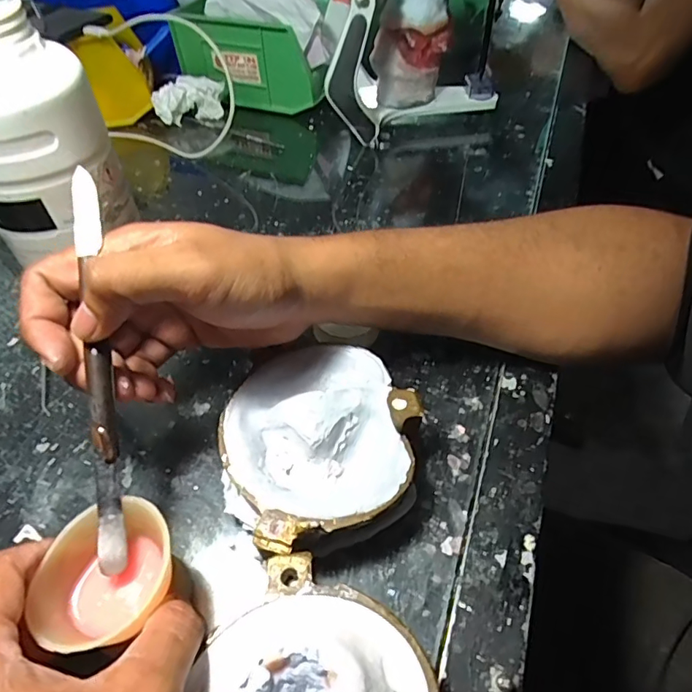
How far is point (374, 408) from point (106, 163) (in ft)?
0.589

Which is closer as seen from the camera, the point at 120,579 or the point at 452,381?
the point at 120,579

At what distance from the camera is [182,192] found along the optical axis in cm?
45.8

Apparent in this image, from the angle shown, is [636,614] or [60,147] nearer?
[60,147]

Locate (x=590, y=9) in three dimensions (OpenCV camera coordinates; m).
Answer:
(0.319, -0.441, 0.648)

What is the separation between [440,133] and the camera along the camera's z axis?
1.753 feet

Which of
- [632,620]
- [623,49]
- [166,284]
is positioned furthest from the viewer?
[623,49]

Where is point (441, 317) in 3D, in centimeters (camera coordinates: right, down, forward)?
(5.3, -1.6, 27.3)

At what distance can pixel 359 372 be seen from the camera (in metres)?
0.272

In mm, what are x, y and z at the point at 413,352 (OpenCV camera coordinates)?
(43, 4, 318)

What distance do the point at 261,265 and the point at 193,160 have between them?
32.7 centimetres

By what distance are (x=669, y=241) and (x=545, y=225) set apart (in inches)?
2.58

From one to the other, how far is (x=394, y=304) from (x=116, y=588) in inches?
7.13

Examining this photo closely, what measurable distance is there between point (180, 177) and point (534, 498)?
417mm

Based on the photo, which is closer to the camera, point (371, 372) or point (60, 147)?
point (60, 147)

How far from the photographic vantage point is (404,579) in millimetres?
226

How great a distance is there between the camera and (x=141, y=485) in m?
0.262

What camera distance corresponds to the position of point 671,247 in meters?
0.270

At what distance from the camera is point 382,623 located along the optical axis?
189 mm

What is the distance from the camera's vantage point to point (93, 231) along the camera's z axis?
223 millimetres

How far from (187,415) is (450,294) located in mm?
167

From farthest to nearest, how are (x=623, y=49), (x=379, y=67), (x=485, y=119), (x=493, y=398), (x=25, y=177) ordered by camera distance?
1. (x=623, y=49)
2. (x=485, y=119)
3. (x=379, y=67)
4. (x=493, y=398)
5. (x=25, y=177)

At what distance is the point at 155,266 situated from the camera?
19.6 centimetres
